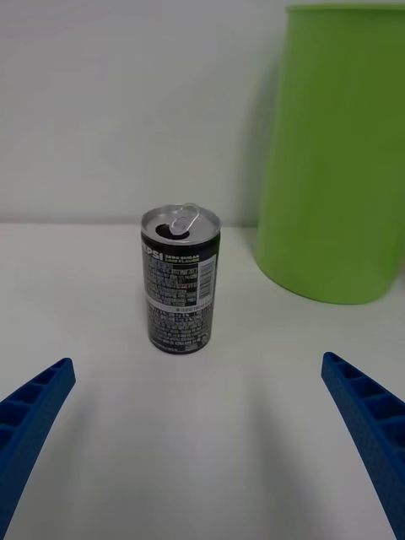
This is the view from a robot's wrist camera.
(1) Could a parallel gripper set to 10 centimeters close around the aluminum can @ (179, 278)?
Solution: Yes
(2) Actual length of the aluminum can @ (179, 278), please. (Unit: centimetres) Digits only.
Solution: 11.3
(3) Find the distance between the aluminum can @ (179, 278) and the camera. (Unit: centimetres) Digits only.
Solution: 21.1
